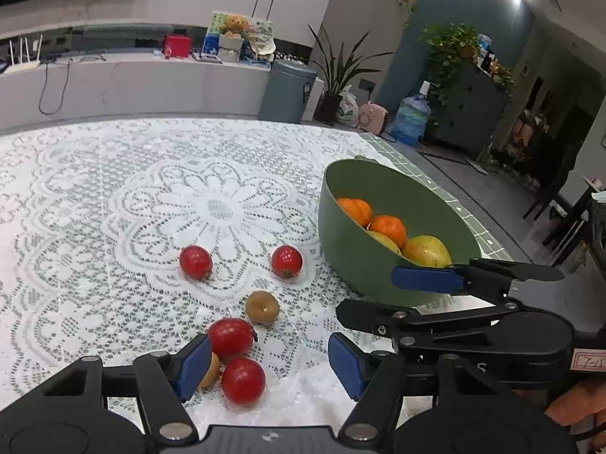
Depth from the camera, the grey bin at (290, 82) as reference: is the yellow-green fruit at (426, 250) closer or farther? Closer
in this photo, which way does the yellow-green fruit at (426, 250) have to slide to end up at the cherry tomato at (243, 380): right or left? Left
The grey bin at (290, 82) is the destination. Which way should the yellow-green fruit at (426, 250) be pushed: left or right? Left
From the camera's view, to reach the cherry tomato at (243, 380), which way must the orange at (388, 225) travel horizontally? Left
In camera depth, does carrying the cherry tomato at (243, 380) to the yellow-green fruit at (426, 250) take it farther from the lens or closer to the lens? Farther
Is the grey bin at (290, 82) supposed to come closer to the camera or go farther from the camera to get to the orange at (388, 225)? Closer
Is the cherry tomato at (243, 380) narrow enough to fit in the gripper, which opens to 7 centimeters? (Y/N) Y
